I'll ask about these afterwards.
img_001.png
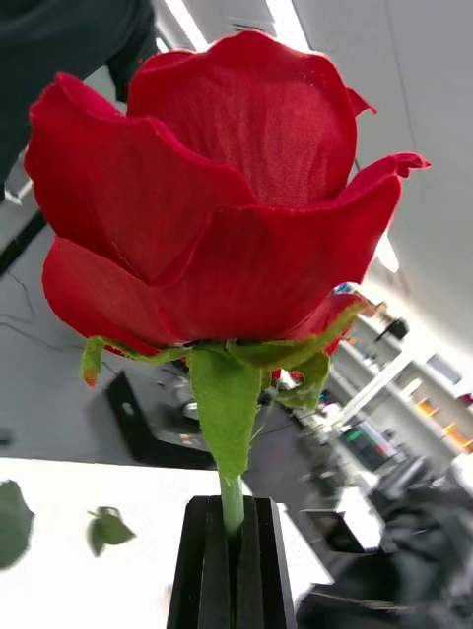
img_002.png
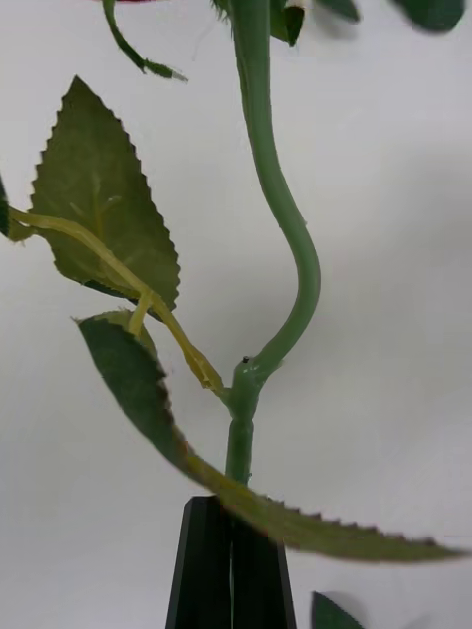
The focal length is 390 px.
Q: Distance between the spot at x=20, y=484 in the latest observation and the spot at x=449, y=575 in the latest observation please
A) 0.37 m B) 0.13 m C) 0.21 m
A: A) 0.37 m
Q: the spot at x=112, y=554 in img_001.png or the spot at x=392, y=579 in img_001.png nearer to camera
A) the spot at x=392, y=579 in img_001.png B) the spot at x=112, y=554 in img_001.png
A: A) the spot at x=392, y=579 in img_001.png
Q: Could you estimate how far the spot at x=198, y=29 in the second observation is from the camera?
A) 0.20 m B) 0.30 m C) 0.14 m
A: B) 0.30 m
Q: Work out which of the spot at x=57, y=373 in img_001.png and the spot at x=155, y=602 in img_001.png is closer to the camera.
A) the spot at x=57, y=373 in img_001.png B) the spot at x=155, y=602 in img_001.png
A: B) the spot at x=155, y=602 in img_001.png
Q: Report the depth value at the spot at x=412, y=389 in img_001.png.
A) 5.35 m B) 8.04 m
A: A) 5.35 m
